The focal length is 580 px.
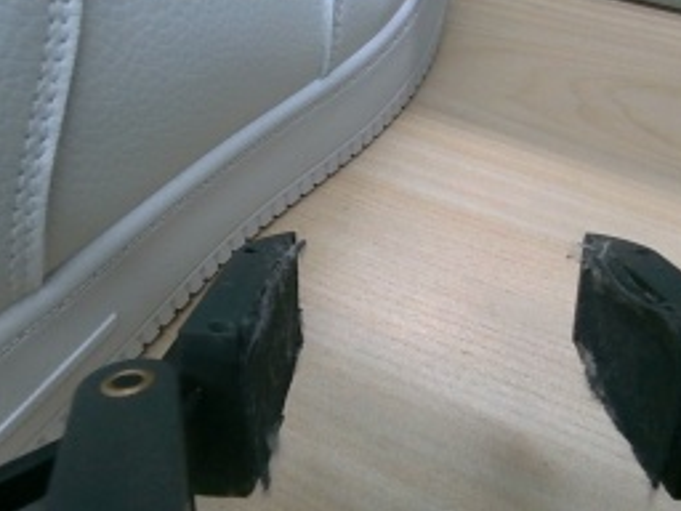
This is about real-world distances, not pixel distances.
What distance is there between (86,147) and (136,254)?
2.7 cm

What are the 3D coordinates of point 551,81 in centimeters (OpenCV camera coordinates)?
(7.2, -5.9, 18.9)

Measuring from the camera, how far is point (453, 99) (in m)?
0.186

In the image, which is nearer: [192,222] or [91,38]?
[91,38]

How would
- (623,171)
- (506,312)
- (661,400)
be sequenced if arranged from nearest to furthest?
(661,400) → (506,312) → (623,171)

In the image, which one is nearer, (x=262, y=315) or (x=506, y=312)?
(x=262, y=315)

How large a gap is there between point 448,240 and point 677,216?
6.4 centimetres

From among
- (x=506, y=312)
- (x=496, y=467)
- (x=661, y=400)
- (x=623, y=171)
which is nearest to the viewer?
(x=661, y=400)

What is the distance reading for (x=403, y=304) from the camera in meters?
0.139

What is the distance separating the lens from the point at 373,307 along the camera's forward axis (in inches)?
5.49

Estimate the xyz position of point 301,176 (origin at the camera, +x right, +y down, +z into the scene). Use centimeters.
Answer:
(-1.0, -2.1, 15.5)

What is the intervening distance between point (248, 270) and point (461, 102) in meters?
0.125

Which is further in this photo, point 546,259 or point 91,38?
point 546,259

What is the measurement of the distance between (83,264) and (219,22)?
0.170 feet

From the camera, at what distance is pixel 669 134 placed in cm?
17.1

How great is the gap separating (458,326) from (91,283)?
0.257 feet

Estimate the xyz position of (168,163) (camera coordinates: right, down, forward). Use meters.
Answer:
(-0.033, -0.018, 0.113)

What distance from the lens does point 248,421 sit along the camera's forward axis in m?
0.069

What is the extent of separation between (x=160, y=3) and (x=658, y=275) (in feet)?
0.298

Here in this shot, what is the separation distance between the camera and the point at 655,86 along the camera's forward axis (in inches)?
7.29

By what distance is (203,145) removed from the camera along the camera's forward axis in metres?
0.120

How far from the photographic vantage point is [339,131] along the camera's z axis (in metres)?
0.157

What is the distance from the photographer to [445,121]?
17.9 centimetres
